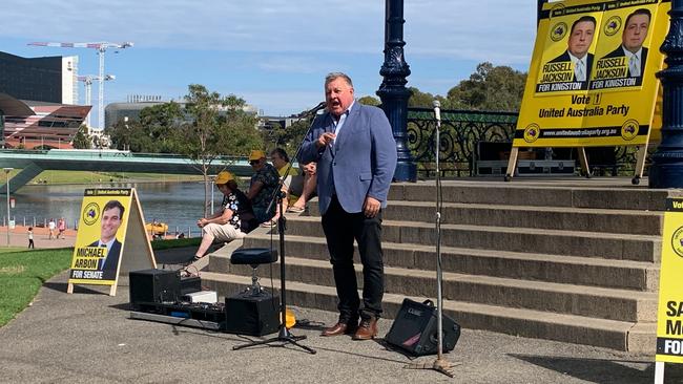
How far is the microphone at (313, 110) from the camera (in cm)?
641.4
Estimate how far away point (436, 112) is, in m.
5.299
